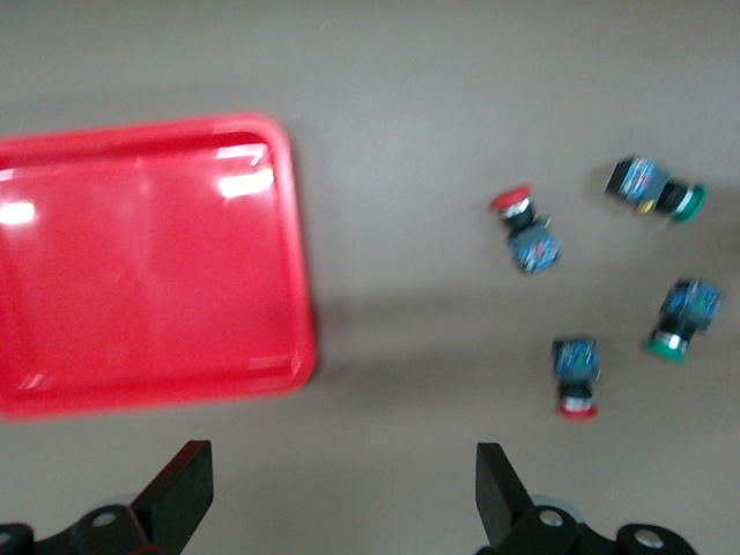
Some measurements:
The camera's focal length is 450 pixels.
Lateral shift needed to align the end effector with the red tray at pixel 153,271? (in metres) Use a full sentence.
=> The left/right gap between the gripper fingers and the red tray at pixel 153,271 measures 0.211 m left.
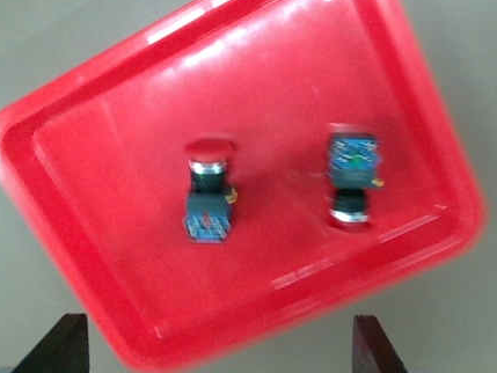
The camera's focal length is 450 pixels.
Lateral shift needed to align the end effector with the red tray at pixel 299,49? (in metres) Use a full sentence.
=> The left/right gap between the gripper fingers and the red tray at pixel 299,49 measures 0.048 m right.
